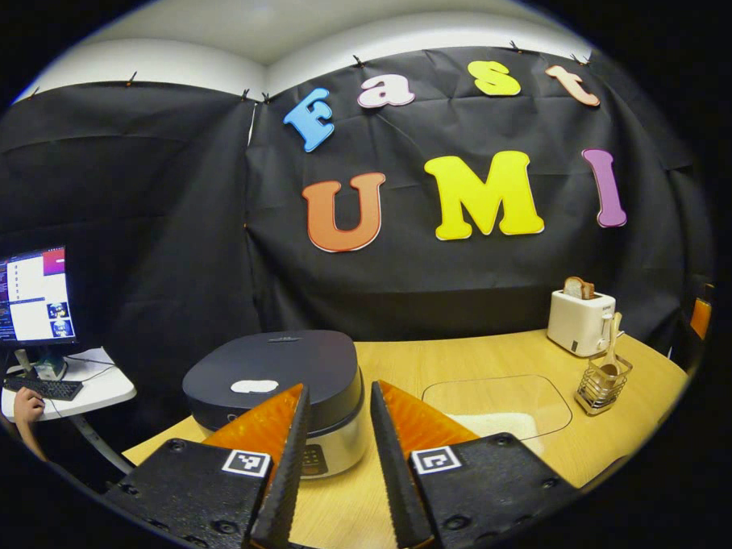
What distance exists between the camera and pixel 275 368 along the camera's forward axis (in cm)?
26.3

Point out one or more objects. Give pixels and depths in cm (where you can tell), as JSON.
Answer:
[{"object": "wooden table", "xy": [393, 363], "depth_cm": 64.6}, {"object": "rice cooker", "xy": [276, 380], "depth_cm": 23.4}, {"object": "monitor", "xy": [26, 295]}, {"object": "white toaster", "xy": [581, 319]}, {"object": "wire chopstick holder", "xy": [602, 384]}]

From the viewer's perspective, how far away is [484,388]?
45.8 centimetres

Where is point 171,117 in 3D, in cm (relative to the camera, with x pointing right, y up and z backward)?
(-81.7, 79.2, -65.3)

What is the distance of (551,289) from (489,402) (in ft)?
1.570

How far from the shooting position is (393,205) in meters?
0.838

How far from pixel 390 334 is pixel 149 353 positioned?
2.929 ft

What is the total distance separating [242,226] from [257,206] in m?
0.125

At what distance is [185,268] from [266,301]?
38.4 centimetres

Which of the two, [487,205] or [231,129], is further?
[231,129]

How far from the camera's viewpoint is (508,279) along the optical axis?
698 mm

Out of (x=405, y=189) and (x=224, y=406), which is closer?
(x=224, y=406)

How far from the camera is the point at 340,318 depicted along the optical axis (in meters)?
0.917

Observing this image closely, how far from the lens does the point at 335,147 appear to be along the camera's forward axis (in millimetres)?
922

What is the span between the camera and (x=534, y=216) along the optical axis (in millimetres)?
640

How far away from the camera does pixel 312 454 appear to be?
7.66 inches

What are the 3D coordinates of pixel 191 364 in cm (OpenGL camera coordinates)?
(-67.5, -40.5, -77.2)

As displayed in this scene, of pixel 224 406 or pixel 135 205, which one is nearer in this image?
pixel 224 406
